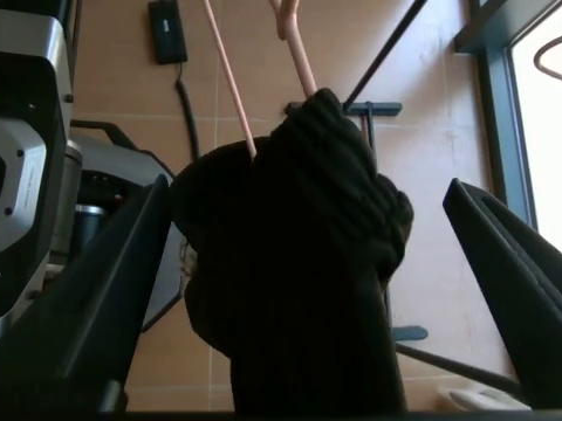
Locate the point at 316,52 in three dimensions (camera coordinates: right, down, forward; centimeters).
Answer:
(11.8, -52.1, 124.1)

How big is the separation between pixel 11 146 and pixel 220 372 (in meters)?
0.90

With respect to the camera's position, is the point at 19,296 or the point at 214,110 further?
the point at 214,110

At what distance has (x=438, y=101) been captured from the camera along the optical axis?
4.166 feet

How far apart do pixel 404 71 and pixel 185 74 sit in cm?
73.7

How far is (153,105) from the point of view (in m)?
1.23

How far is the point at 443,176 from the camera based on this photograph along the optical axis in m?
1.23

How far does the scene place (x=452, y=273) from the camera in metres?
1.16

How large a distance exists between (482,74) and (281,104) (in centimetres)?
71.0

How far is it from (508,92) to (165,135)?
3.806 ft

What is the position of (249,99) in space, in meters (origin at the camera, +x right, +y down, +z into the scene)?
(-0.103, -0.371, 1.271)

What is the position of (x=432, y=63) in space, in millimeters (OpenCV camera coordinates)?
(521, -505, 1291)

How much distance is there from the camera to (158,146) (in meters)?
1.20

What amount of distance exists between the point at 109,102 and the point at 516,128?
1.35 meters

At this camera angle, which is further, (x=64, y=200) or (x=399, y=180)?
(x=399, y=180)

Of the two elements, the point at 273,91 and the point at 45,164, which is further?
the point at 273,91

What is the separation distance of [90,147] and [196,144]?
0.35 meters

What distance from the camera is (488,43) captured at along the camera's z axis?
4.262 ft

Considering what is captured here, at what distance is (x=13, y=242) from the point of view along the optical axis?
1.253ft

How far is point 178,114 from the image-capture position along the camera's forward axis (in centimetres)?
122.8

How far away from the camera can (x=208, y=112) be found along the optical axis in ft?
4.07
